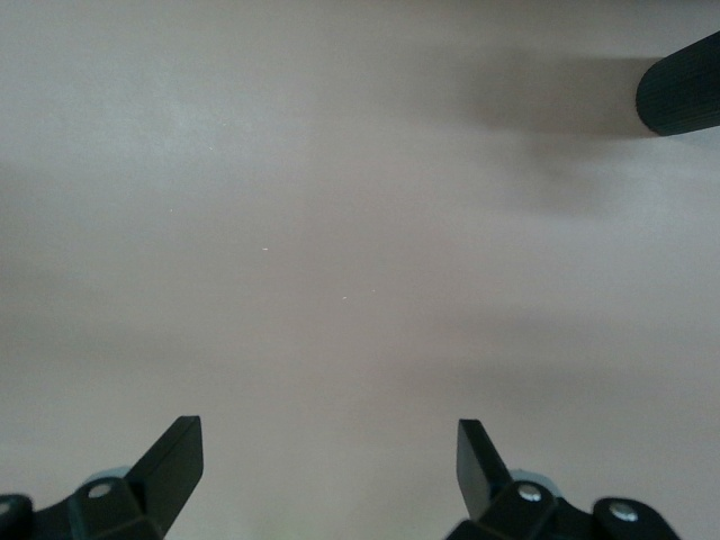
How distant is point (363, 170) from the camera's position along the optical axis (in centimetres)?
55.9

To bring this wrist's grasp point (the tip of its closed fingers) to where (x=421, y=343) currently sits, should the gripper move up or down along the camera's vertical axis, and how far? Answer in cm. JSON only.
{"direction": "down", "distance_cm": 3.9}

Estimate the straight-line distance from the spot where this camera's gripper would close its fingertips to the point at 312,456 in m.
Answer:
0.507

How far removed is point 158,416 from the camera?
611 millimetres

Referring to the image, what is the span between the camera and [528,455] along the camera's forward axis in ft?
2.056

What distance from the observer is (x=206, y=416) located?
0.612 meters

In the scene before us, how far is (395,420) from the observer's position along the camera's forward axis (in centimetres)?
61.5

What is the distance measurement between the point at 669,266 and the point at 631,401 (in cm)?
19.7

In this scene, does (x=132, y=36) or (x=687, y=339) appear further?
(x=687, y=339)

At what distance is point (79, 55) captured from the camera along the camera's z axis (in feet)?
1.748

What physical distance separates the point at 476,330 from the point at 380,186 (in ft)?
0.768

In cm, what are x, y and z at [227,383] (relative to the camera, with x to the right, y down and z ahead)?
(-18.8, 15.5, 60.4)

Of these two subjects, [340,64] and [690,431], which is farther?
[690,431]

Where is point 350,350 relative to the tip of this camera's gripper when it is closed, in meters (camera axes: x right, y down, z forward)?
(-0.006, 0.048, 0.434)

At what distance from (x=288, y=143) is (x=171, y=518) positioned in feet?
1.605

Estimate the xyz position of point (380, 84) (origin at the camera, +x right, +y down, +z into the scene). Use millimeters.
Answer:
(23, -234, 542)

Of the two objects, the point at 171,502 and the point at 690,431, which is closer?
the point at 171,502

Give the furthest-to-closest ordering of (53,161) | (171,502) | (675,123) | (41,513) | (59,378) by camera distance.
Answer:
(59,378) > (53,161) > (675,123) > (171,502) > (41,513)

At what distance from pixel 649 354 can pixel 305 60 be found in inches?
23.99

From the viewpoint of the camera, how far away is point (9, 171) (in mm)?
554

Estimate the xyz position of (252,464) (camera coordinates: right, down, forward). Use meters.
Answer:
(-0.159, 0.277, 0.625)

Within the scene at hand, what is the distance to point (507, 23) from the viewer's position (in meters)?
0.532

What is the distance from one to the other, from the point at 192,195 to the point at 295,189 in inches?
5.23

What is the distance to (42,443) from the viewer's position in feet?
2.019

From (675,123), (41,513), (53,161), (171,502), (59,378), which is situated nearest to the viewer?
(41,513)

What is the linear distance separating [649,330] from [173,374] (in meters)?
0.662

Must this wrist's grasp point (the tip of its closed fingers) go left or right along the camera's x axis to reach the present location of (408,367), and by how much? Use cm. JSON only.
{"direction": "right", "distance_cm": 7.5}
